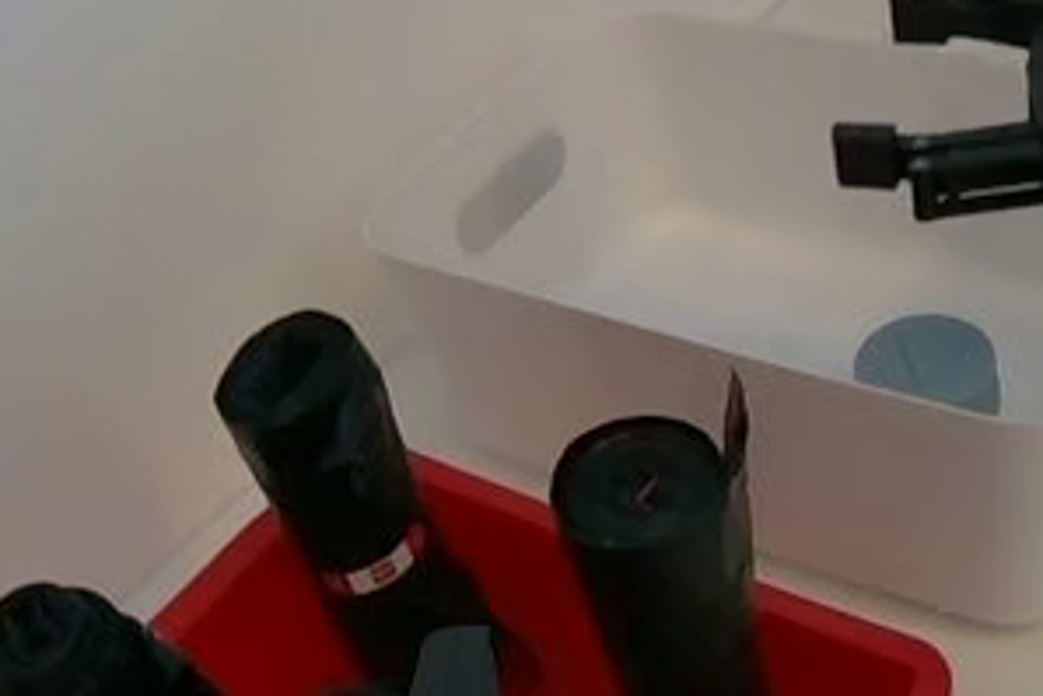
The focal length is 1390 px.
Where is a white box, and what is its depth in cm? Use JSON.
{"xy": [883, 519], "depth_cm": 46.0}
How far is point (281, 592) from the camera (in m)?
0.471
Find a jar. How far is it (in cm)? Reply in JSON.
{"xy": [925, 365], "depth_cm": 47.4}
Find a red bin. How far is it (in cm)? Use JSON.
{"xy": [908, 680], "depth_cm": 39.2}
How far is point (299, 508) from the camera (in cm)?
39.1
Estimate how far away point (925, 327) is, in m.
0.489
